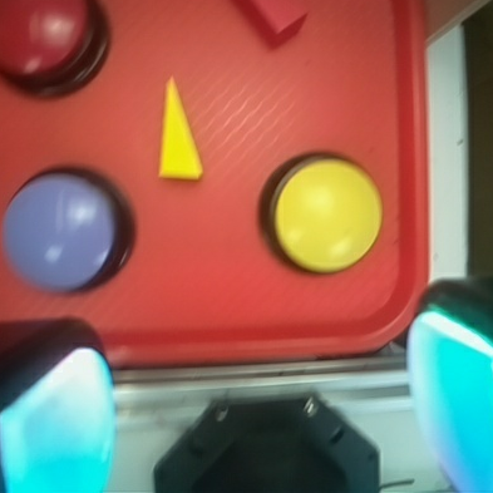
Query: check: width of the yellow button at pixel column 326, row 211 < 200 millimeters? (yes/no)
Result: Yes
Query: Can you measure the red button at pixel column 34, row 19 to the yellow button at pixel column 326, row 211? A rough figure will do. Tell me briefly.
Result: 223 millimeters or so.
